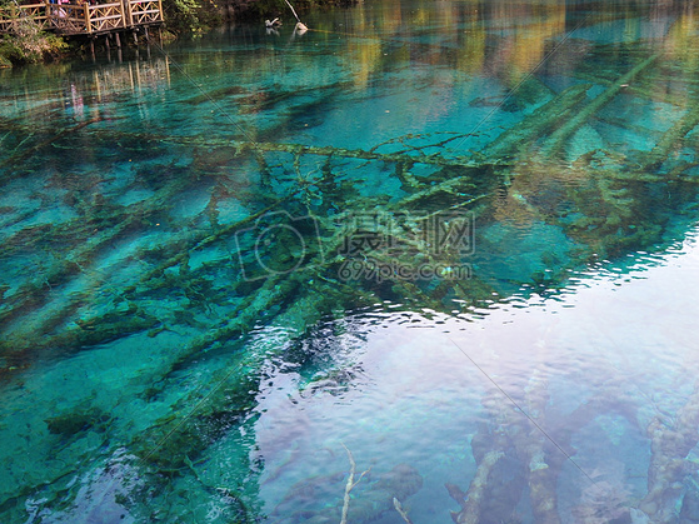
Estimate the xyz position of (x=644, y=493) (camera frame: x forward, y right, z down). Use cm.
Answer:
(458, 189, 148)

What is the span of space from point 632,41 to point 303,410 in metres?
19.3

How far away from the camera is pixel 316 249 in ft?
26.9

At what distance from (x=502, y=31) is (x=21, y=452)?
23.4 m

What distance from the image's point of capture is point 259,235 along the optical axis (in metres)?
8.71

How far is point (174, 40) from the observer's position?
27.7 metres

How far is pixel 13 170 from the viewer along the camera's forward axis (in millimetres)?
11552

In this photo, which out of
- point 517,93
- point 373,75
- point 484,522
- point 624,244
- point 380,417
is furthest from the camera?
point 373,75

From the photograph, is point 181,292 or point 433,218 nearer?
point 181,292

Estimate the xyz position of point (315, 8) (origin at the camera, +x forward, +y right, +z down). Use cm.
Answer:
(3865, -184, -1386)

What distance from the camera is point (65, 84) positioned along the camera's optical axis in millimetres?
18991

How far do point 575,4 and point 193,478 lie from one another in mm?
34001

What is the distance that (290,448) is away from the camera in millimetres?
5098

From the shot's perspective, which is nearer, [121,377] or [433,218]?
[121,377]

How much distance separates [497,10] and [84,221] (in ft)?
91.5

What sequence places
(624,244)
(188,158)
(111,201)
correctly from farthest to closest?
(188,158) → (111,201) → (624,244)

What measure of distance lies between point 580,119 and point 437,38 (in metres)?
12.7

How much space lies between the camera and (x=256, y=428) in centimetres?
533

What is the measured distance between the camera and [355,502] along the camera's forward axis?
4.61 m

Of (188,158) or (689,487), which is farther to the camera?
(188,158)

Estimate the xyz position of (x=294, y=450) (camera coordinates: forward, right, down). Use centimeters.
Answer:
(507, -39, 133)

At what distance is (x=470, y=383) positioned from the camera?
5.70 metres

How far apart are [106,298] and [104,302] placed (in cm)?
8
